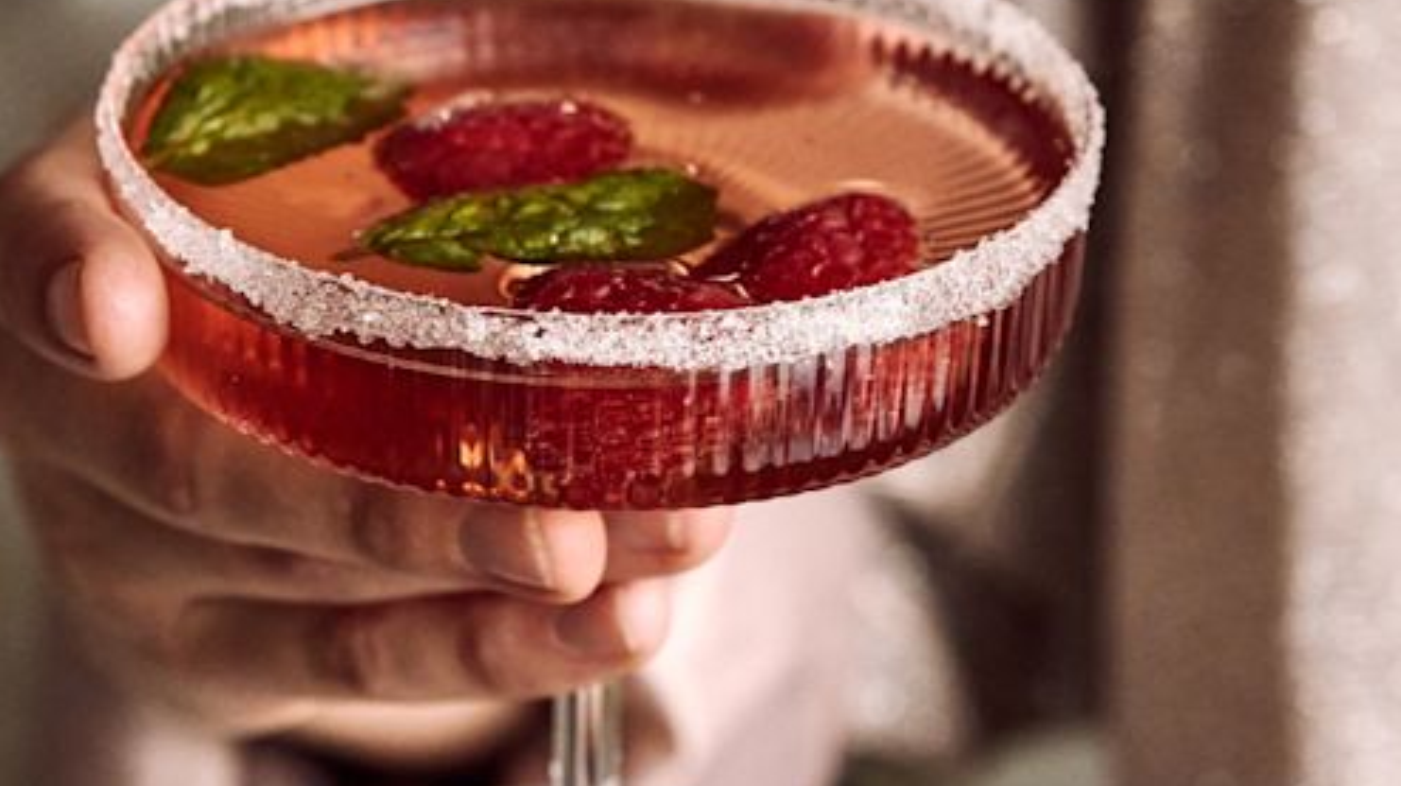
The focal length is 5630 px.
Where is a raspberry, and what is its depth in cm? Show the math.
Position in the image: (503, 146)
Endpoints: (375, 157), (631, 134)
Apparent size = √((631 − 375)² + (157 − 134)²) = 257 px
Actual size ≈ 2.7 cm
Depth = focal length × actual size ÷ apparent size = 5630 × 2.7 ÷ 257 = 59.1 cm
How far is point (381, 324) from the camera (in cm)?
56.1
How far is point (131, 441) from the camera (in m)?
0.635
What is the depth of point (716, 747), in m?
0.743
